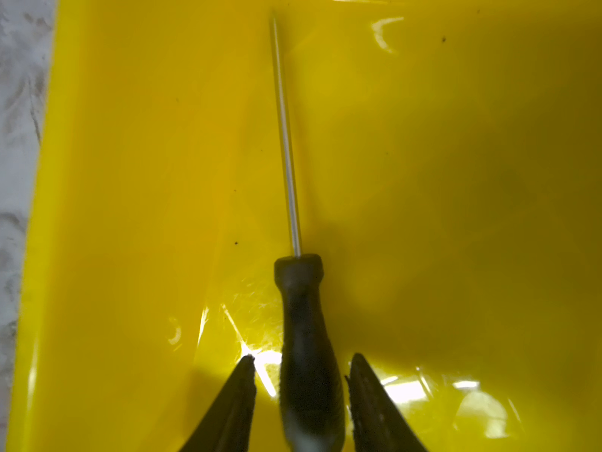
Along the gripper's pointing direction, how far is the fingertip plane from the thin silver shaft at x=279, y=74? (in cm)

6.3 centimetres

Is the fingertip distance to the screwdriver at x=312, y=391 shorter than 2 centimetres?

yes

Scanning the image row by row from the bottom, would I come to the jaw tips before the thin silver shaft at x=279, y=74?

yes

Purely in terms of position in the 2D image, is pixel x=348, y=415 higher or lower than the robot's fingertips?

lower

